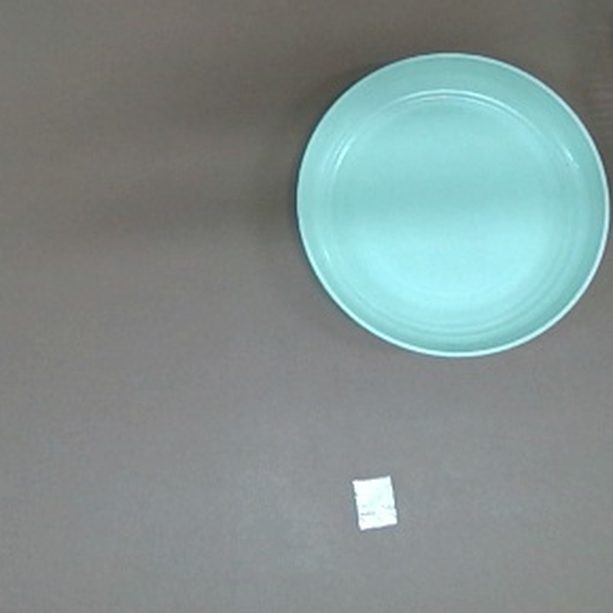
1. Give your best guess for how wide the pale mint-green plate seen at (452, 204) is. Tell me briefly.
roughly 199 millimeters
